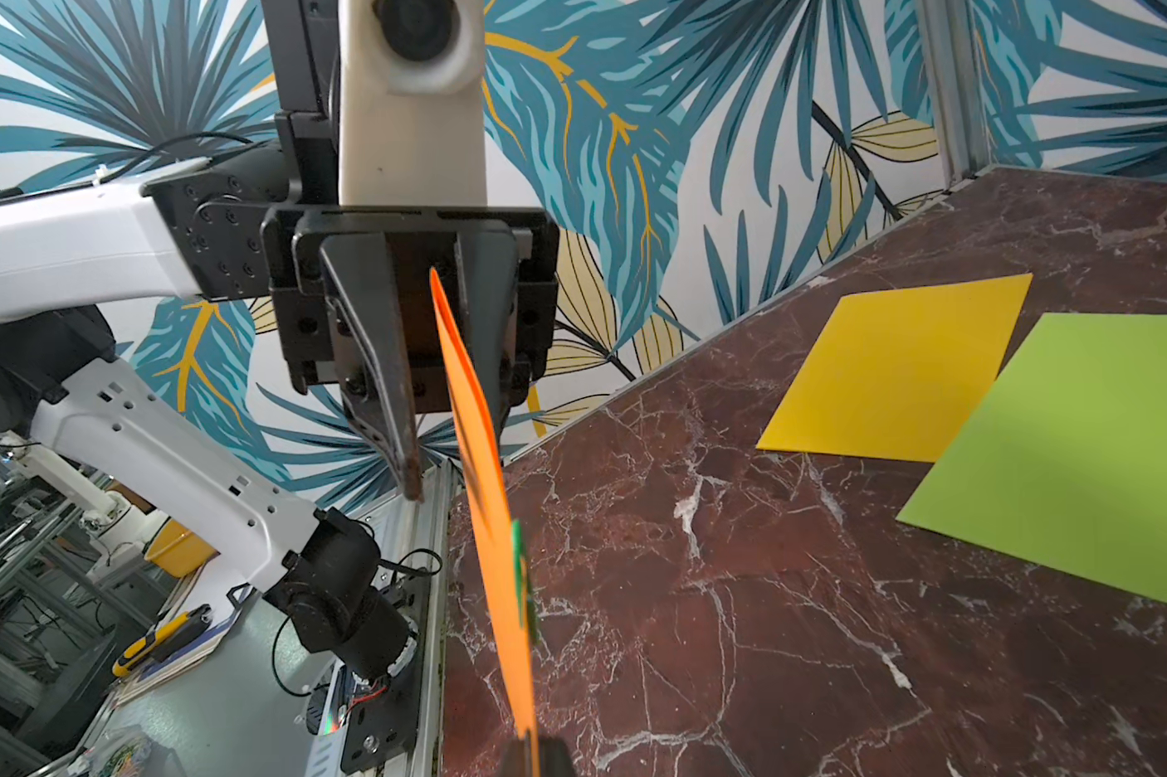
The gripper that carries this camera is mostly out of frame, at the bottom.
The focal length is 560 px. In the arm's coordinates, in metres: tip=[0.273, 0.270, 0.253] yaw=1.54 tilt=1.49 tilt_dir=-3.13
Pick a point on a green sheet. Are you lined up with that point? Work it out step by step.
Green sheet: at (1144, 458)
Going straight down, the gripper lands: below the image
Offset right in the image ≈ 0.270 m
Offset up in the image ≈ 0.215 m
Image right, in the arm's axes = (cos(yaw), sin(yaw)) = (cos(1.54), sin(1.54)) = (0.031, 1.000)
Image up, in the arm's axes = (-sin(yaw), cos(yaw)) = (-1.000, 0.031)
Move = offset right × image right + offset up × image up = 0.270 × (0.031, 1.000) + 0.215 × (-1.000, 0.031) = (-0.207, 0.277) m
New position = tip + move = (0.273, 0.270) + (-0.207, 0.277) = (0.066, 0.547) m
Distance to move = √((-0.207)² + 0.277²) = 0.346 m
Lined up (within 0.02 m)? 0.346 ≥ 0.02, so no
